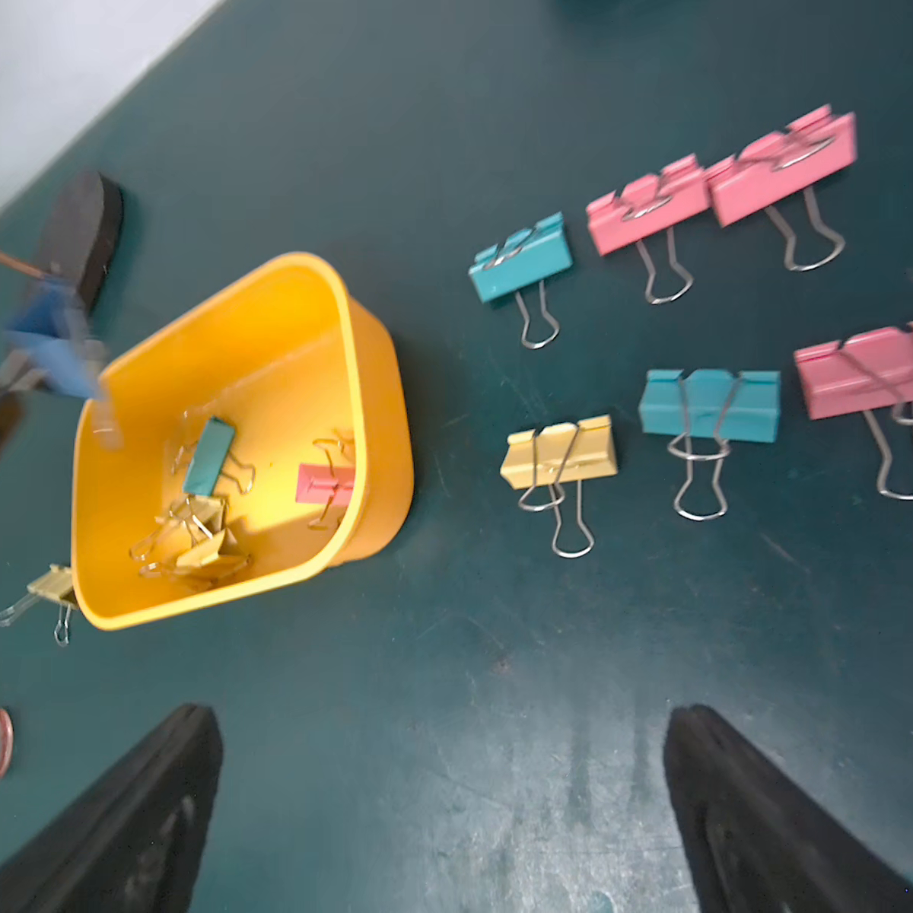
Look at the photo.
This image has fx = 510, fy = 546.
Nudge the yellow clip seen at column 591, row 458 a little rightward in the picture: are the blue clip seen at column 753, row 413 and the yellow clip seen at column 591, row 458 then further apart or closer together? Closer together.
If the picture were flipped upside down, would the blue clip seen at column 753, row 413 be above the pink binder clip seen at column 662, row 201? Yes.
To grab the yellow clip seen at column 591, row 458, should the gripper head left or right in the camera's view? Right.
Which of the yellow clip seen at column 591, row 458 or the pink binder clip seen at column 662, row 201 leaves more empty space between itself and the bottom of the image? The pink binder clip.
